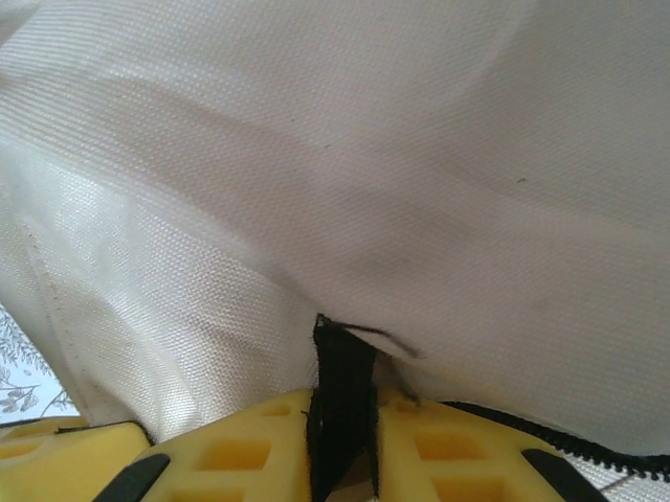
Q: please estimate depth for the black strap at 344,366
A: ~8.8 cm
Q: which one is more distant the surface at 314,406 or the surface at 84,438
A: the surface at 84,438
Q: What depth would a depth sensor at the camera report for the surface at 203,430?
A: ~7.1 cm
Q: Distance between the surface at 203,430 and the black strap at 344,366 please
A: ~3.1 cm
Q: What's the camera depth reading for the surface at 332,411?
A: ~8.6 cm
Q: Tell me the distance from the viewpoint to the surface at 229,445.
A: ~7.0 cm
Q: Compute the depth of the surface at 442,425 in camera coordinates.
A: ~7.2 cm
